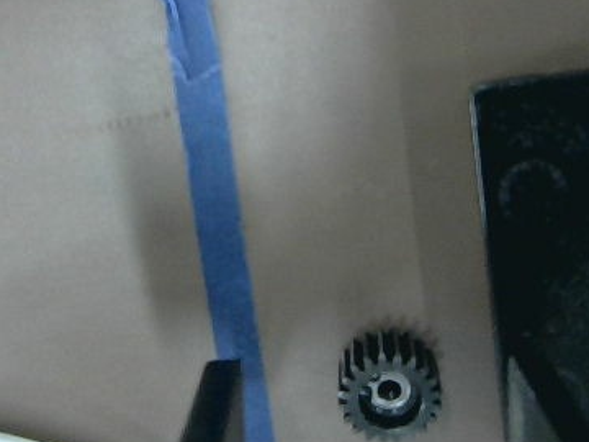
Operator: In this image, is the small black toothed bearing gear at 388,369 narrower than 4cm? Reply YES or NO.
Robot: YES
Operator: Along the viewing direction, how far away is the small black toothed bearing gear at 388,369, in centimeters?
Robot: Close to 17.3cm.
